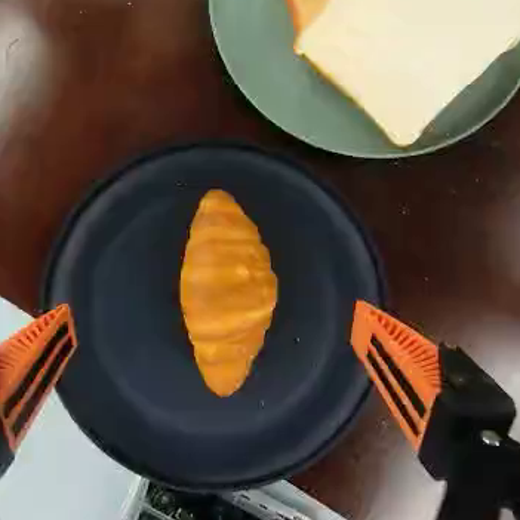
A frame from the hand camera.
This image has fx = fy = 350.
Question: Quick check: width of the croissant? Use centimeters. Round it. Tell me briefly.
Answer: Around 6 centimetres, I'd say.

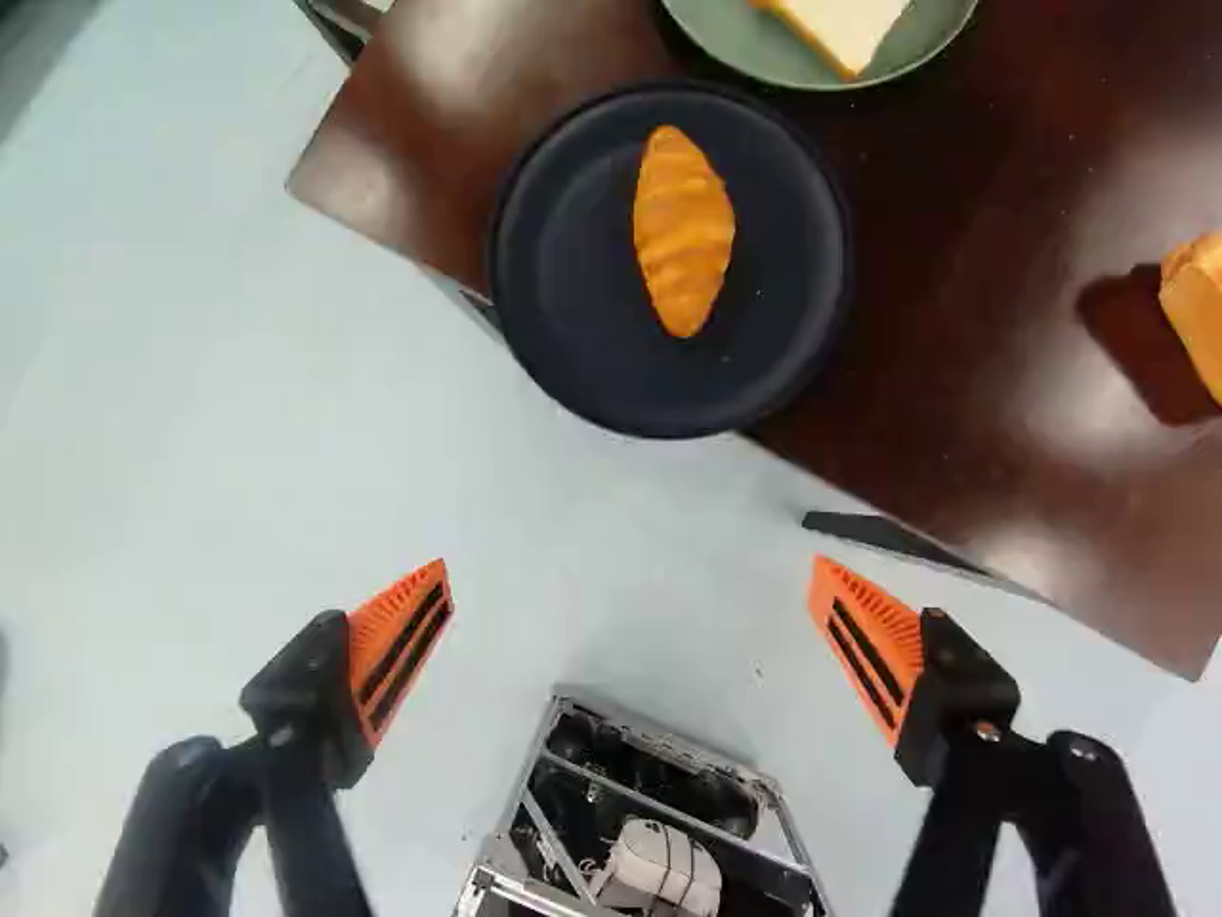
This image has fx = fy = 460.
Question: Quick check: width of the black plate @ 569,297? Use centimeters. Round it. Tell me briefly.
Answer: Around 26 centimetres, I'd say.

